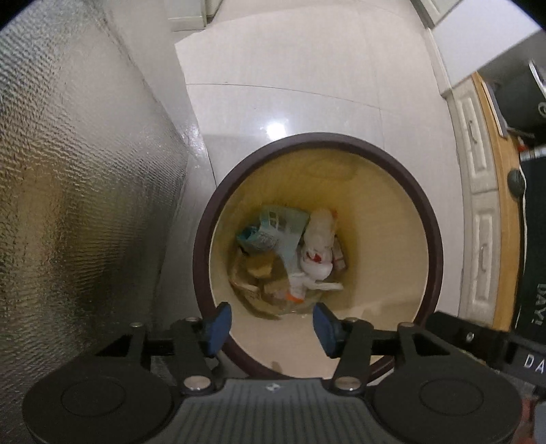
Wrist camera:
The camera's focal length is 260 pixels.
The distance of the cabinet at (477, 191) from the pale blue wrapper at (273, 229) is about 88.1 cm.
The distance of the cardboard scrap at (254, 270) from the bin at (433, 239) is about 24.4 cm.
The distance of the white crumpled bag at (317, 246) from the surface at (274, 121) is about 50.2 cm.
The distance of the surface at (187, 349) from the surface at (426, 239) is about 25.6 cm.
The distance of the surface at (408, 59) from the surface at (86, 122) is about 127.5 cm.
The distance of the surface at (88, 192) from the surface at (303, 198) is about 29.3 cm.
